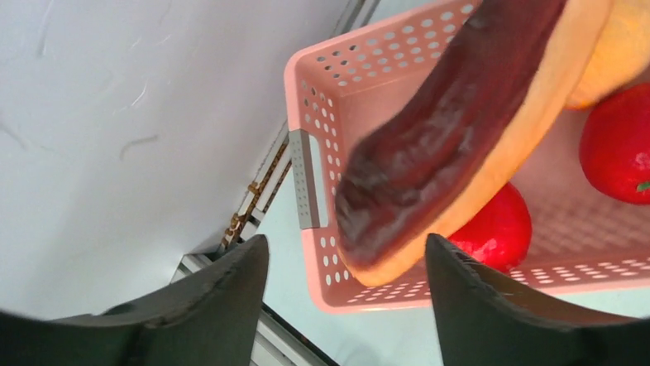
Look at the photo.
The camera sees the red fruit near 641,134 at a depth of 21.6 cm.
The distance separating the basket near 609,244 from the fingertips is 23.0 cm.
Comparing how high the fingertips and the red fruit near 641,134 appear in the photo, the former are lower.
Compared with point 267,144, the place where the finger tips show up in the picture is lower.
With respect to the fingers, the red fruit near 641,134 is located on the right.
